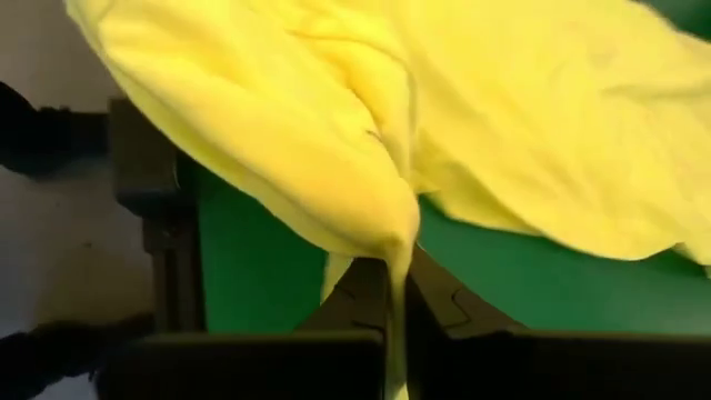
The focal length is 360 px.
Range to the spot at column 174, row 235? 19.4 centimetres
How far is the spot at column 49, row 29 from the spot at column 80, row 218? 11.0 centimetres
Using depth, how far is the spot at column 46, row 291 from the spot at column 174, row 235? 6.3 centimetres
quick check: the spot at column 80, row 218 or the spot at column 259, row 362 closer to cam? the spot at column 259, row 362
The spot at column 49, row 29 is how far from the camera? 20.0 centimetres
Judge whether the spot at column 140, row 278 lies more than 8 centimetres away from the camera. yes
